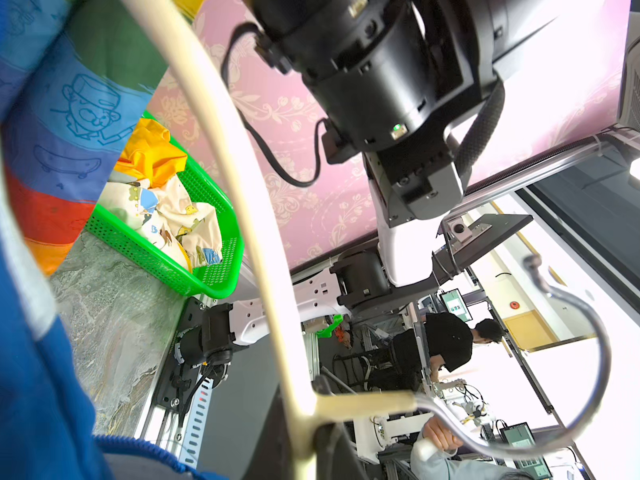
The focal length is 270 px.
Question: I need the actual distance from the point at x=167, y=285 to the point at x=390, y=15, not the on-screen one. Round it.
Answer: 57 cm.

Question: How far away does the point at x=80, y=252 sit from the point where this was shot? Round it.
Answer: 41 cm.

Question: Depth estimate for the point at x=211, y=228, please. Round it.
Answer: 59 cm.

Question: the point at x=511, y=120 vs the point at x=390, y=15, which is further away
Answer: The point at x=511, y=120.

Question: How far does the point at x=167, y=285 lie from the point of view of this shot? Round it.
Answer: 53 cm.

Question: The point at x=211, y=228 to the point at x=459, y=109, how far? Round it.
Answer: 54 cm.

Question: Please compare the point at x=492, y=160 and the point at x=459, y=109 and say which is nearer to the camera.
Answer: The point at x=459, y=109.

